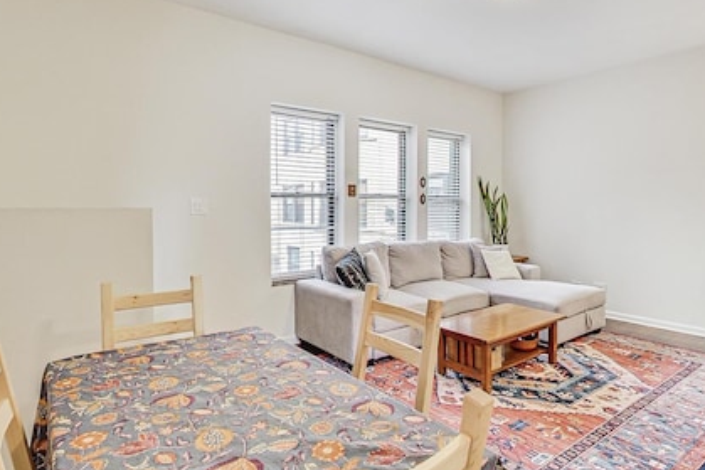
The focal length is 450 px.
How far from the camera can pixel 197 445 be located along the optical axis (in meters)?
0.98

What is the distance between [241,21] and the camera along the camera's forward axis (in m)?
3.46

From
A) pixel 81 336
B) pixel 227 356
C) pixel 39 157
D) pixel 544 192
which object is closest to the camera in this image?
pixel 227 356

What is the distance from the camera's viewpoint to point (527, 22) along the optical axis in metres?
3.50

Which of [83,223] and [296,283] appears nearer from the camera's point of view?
[83,223]

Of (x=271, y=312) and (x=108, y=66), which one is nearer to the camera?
(x=108, y=66)

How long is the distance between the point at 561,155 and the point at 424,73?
1.86 metres

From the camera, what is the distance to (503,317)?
3.32m

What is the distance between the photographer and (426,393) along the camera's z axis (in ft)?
4.50

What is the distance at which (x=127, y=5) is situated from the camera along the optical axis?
297 cm

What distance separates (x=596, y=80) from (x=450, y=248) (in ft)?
7.90

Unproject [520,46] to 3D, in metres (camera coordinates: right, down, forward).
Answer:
(1.51, -1.69, 4.02)

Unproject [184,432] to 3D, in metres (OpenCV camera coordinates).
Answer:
(-0.38, 0.45, 1.03)

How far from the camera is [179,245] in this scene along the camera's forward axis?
3.24 metres

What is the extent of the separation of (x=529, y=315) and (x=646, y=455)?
1.25m

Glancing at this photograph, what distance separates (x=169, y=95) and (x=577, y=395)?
133 inches

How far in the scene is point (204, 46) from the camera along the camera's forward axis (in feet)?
10.9

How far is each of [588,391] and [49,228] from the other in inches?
124

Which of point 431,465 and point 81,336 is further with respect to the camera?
point 81,336

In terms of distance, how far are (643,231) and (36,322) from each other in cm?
502

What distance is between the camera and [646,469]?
2.08 meters

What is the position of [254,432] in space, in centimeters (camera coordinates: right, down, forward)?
(-22, 45, 103)

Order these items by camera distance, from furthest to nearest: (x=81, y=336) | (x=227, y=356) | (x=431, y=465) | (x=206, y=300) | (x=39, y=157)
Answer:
(x=206, y=300) → (x=39, y=157) → (x=81, y=336) → (x=227, y=356) → (x=431, y=465)
